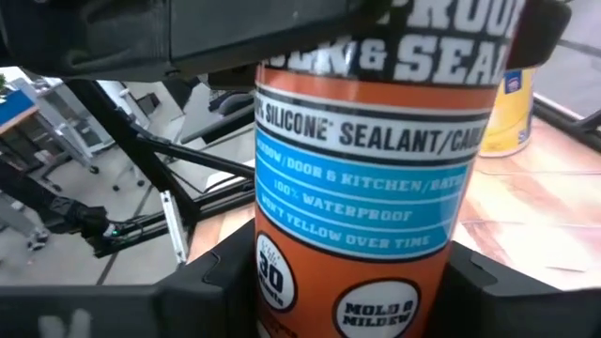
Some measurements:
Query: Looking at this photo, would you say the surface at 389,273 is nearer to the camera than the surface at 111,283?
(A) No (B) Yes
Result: B
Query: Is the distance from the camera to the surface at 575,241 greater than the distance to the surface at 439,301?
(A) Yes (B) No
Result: A
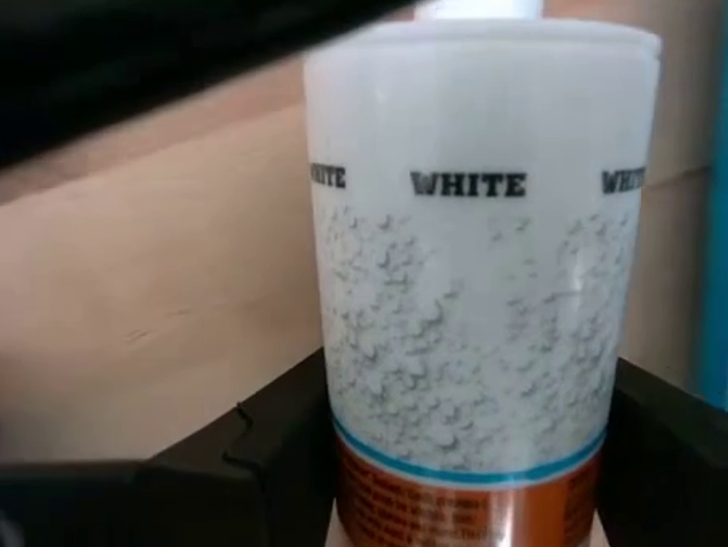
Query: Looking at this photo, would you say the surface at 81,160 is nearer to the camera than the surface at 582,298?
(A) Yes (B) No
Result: B
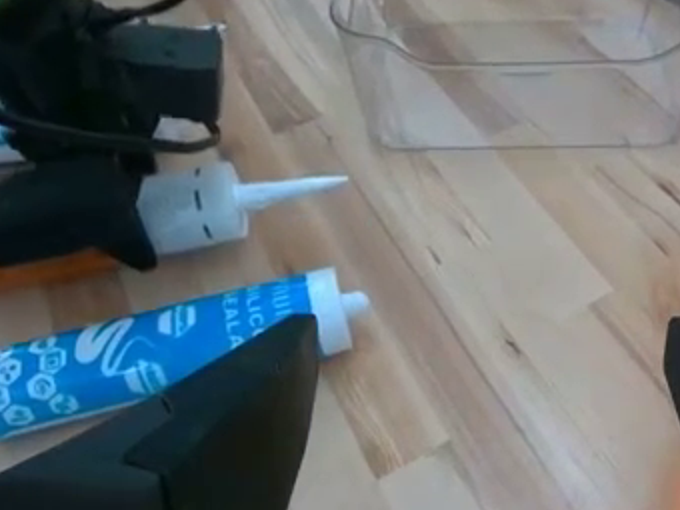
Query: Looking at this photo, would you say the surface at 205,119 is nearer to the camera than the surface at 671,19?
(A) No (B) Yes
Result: B
